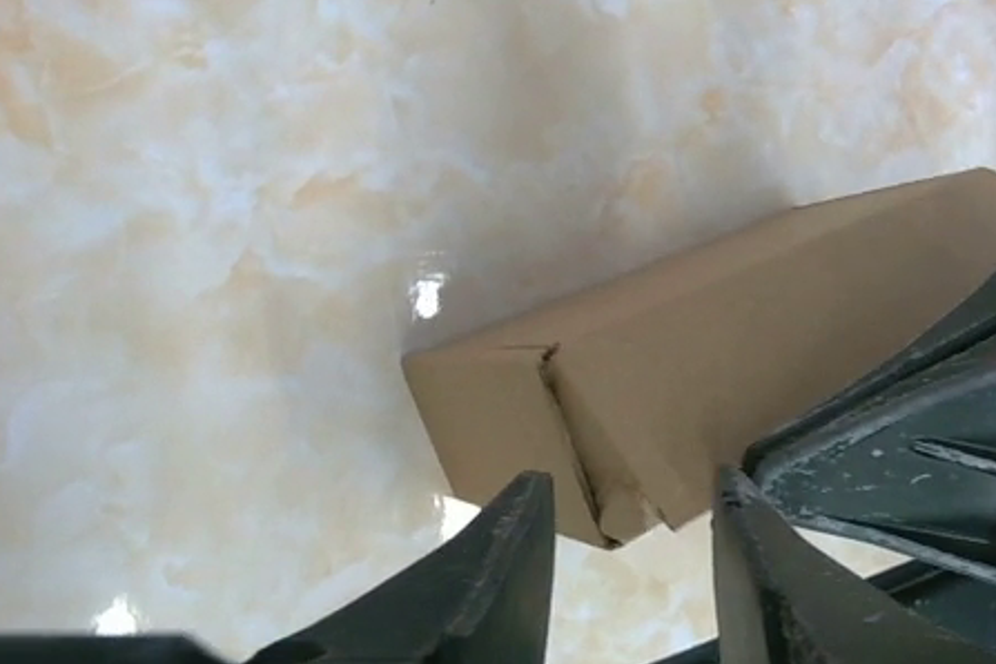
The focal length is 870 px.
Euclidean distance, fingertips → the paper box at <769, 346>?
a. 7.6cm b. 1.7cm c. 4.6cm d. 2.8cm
a
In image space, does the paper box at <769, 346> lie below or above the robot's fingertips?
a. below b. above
b
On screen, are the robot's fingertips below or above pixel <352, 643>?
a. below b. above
b
